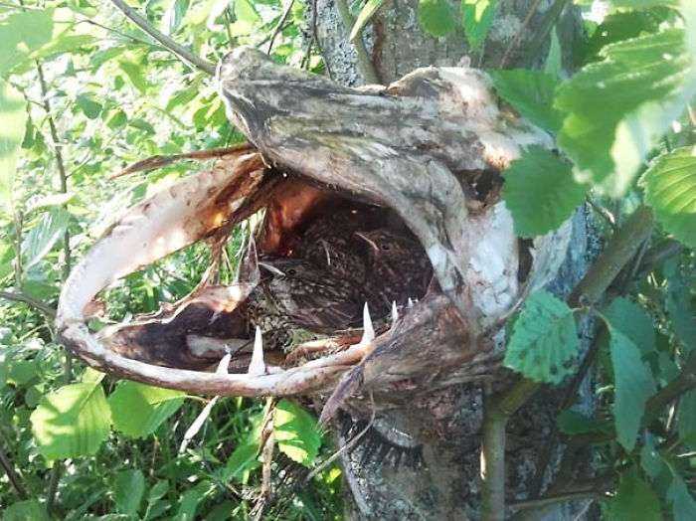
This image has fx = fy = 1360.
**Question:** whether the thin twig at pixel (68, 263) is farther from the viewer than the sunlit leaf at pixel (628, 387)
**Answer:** yes

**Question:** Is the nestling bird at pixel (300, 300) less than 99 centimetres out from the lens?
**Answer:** yes

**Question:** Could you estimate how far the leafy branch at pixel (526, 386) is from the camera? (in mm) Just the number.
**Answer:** 650

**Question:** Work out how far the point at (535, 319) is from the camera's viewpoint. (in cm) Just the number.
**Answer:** 57.8

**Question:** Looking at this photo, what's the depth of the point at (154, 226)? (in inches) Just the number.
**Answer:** 26.1

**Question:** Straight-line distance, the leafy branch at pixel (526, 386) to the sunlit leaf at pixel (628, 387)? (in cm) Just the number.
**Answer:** 6.6

